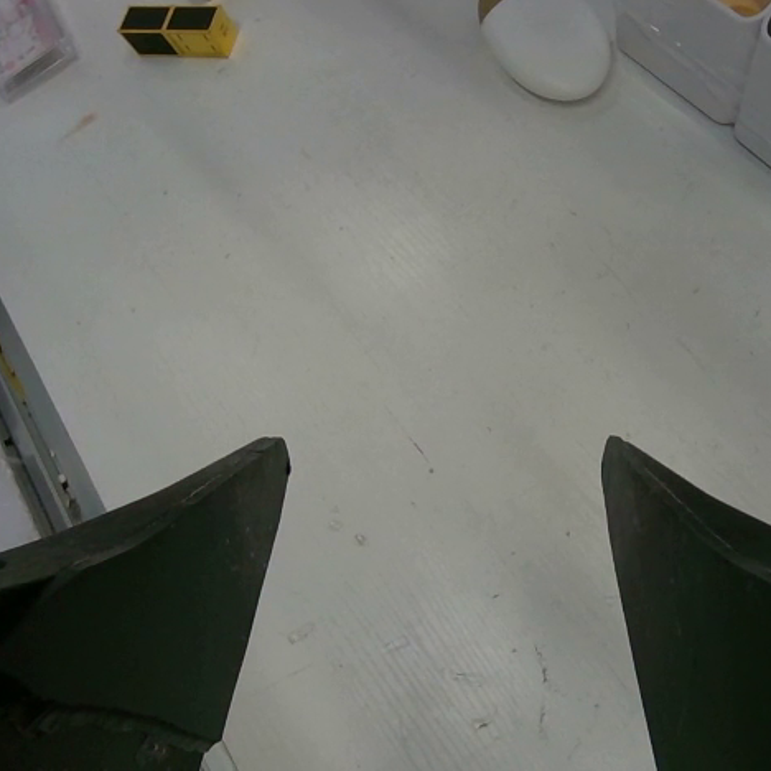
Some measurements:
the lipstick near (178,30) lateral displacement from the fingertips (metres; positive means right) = -0.188
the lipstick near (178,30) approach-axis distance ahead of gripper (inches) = 14.3
